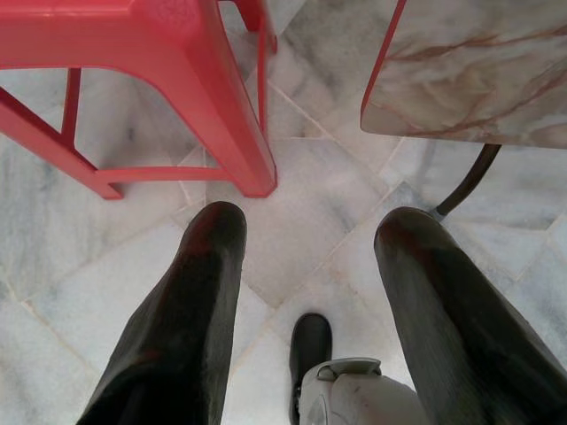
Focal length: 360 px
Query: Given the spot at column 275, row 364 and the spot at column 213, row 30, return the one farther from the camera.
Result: The spot at column 275, row 364 sits farther back.
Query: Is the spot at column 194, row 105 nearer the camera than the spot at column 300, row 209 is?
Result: yes
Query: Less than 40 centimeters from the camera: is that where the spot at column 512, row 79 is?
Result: yes
